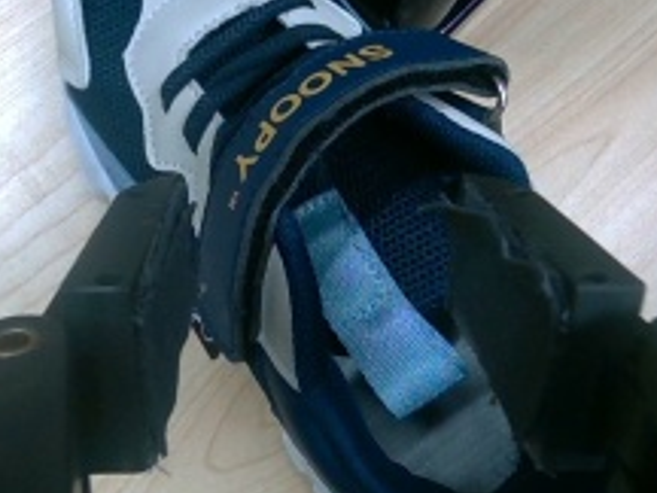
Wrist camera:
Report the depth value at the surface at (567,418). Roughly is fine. 0.08 meters
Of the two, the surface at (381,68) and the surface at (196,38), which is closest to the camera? the surface at (381,68)
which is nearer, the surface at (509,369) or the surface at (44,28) the surface at (509,369)
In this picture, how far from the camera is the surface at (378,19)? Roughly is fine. 0.22 meters
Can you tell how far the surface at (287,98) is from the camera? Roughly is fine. 0.13 meters
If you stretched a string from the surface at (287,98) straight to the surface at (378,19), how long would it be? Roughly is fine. 0.10 meters
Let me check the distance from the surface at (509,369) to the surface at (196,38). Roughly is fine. 0.11 meters
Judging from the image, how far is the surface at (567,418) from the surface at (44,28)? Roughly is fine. 0.20 meters
